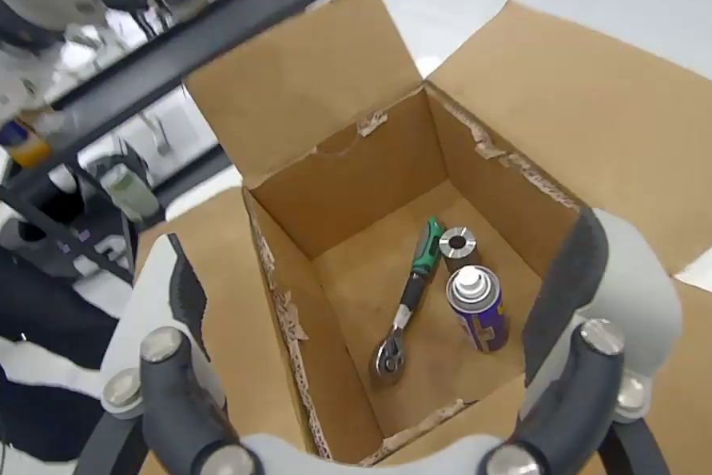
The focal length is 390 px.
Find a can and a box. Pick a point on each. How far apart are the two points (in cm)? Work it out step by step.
Can: at (473, 287), depth ≈ 31.1 cm
Box: at (544, 117), depth ≈ 31.4 cm
Offset across the image ≈ 15.1 cm
Depth offset = 31.4 − 31.1 = 0.3 cm
Total distance = √(offset across the image² + depth offset²) = √(15.1² + 0.3²) = 15.1 cm
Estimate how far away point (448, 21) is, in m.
1.995
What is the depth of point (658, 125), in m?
0.260
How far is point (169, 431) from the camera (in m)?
0.065
